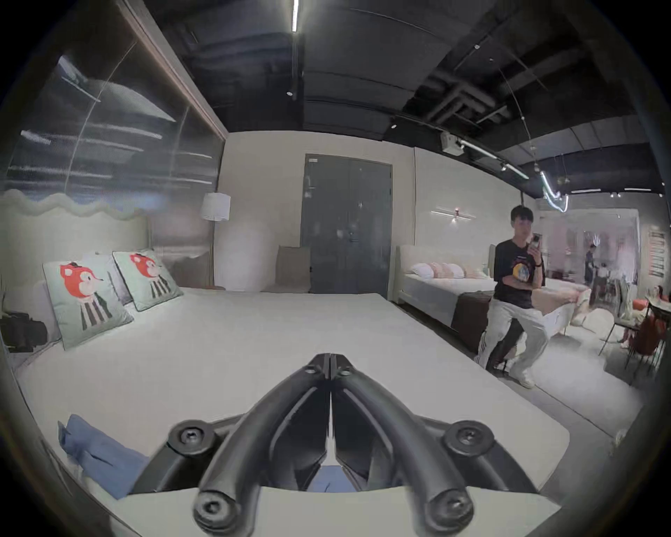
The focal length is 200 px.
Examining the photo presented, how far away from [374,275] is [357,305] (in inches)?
80.33

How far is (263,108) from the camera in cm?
254.1

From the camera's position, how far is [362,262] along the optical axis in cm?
310.6

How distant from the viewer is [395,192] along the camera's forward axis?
3041 mm

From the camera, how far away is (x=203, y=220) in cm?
232.5

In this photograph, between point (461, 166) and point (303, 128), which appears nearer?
point (303, 128)

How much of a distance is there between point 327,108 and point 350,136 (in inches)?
29.97

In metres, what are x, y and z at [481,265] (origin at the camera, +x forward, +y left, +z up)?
(3.375, -3.003, 0.075)

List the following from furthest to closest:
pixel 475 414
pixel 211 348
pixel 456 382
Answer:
pixel 211 348, pixel 456 382, pixel 475 414

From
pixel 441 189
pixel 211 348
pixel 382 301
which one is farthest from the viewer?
pixel 441 189

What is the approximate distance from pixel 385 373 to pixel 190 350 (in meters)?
0.630

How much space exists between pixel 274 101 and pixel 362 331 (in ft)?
12.569

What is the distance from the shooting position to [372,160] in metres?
2.920

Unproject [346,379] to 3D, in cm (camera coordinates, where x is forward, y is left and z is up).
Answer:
(8.1, -0.5, -5.0)

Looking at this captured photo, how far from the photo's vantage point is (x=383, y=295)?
3.233 metres

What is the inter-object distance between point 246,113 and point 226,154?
0.851m

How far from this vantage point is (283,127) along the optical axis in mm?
2650

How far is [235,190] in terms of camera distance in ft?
8.749

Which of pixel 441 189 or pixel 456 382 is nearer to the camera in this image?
pixel 456 382

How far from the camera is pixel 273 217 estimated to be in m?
2.815

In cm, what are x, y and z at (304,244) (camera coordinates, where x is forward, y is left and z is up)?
(293.6, 47.0, 38.0)

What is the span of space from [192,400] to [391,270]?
3.154m

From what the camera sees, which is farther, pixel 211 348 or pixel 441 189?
pixel 441 189
